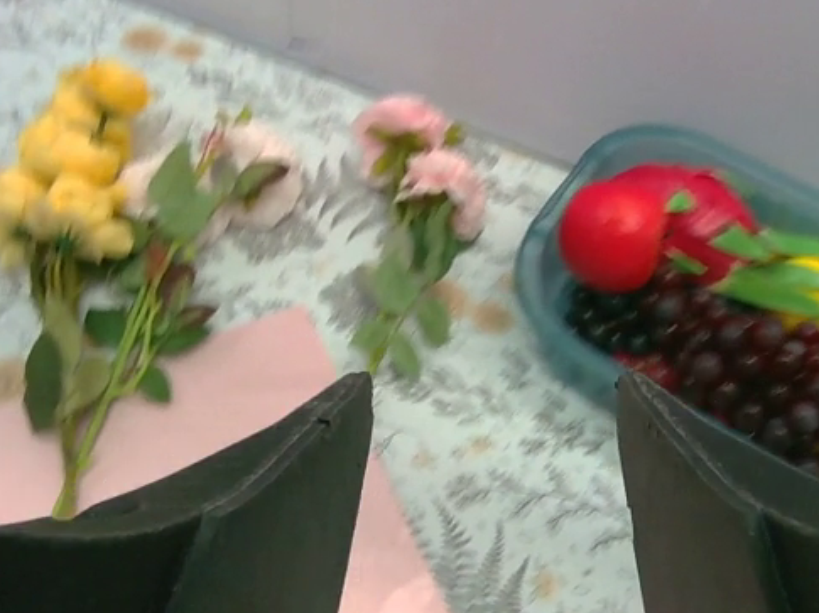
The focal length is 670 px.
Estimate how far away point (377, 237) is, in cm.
52.7
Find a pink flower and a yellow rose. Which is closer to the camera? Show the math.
Pink flower: pixel (439, 171), depth: about 49.7 cm
Yellow rose: pixel (12, 191), depth: about 42.1 cm
Depths: 42.1 < 49.7
Closer to the camera: yellow rose
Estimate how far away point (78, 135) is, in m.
0.437
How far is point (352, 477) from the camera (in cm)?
12.8
